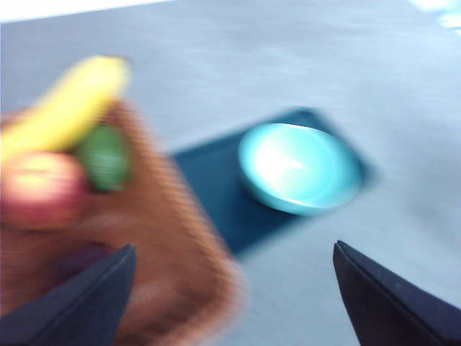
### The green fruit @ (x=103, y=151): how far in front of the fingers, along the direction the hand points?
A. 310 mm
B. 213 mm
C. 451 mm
B

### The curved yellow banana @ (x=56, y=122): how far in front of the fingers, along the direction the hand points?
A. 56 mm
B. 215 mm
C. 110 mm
B

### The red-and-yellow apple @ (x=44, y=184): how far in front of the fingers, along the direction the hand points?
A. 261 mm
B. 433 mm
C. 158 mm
C

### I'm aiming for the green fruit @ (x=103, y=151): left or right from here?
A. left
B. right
A

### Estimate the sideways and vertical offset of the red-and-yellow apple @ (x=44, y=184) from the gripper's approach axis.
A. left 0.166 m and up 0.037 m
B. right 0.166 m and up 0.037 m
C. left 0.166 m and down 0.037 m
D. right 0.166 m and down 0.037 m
C

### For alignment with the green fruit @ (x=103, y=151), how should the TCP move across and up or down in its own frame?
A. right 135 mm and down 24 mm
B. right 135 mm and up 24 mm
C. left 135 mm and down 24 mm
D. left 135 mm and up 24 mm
C

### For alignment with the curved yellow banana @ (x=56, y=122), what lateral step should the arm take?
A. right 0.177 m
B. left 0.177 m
B

